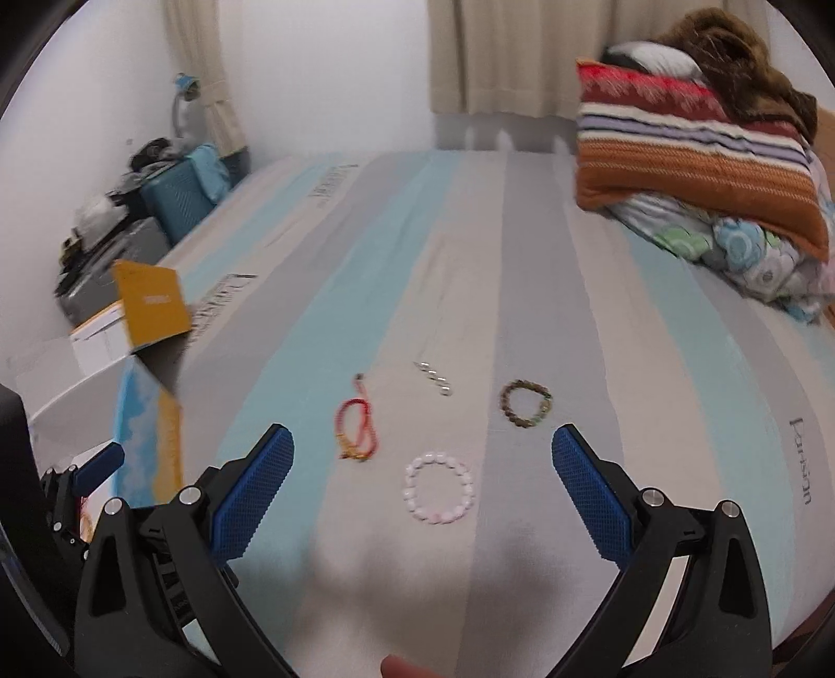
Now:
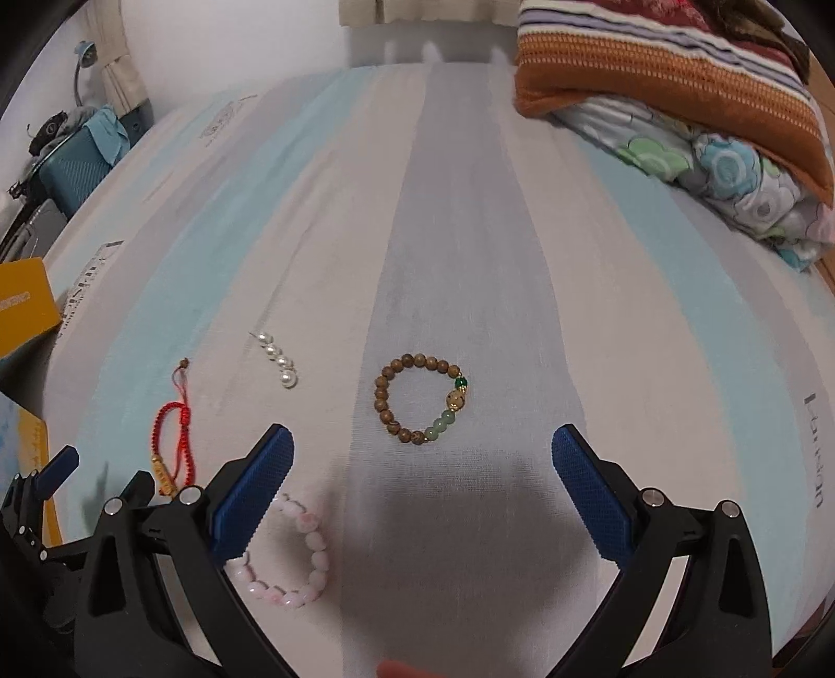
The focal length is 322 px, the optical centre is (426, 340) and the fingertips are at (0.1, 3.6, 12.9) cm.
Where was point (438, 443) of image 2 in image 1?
[536, 428]
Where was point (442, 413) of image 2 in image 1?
[538, 412]
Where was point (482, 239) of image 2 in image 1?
[557, 312]
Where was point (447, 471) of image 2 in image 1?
[541, 442]
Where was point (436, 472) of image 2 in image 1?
[535, 443]
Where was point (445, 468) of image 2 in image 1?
[540, 441]
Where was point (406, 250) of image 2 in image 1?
[510, 318]
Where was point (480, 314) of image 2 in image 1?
[557, 360]
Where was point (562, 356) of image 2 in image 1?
[606, 389]
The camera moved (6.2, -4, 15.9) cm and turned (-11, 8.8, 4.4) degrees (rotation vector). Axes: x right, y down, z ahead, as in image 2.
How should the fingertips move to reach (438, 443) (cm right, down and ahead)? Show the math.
In image 1: (536, 428)
Lens distortion: small
Corrected for the turn = (536, 428) rotated by (11, -8.8, -4.4) degrees = (484, 356)
Shift in y = 356 - 443 = -87 px
Pixels from centre = 356 - 340 = 16 px
Depth = (focal length × move down - pixels from centre × move ahead) / shift = (322 × (-4) - 16 × 15.9) / (-87) = (-1288 - 254.4) / (-87) = -1542.4 / (-87) = 17.7 cm
Right of the camera ≈ 0.6 cm
Down from the camera ≈ 5.8 cm
Offset = (right, down, depth) - fingertips = (0.6, 5.8, 17.7) - (0.1, 3.6, 12.9) = (0.5, 2.2, 4.8) cm
Between the fingers? no
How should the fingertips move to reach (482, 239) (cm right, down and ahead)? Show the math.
In image 1: (557, 312)
Lens distortion: too large to triangulate
Depth ≈ 29.2 cm
Right of the camera ≈ 5.3 cm
Down from the camera ≈ -9.6 cm
Offset = (right, down, depth) - fingertips = (5.3, -9.6, 29.2) - (0.1, 3.6, 12.9) = (5.2, -13.2, 16.3) cm
Between the fingers? no
